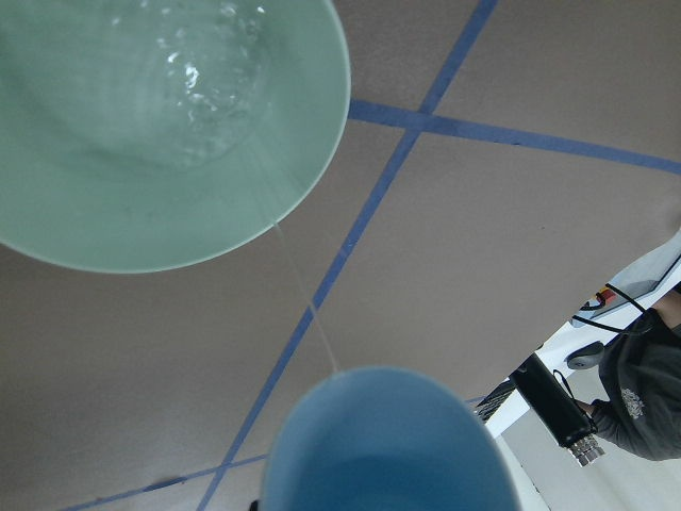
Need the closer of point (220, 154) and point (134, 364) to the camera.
point (220, 154)
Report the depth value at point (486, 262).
0.397 m
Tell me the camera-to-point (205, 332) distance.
0.305 m
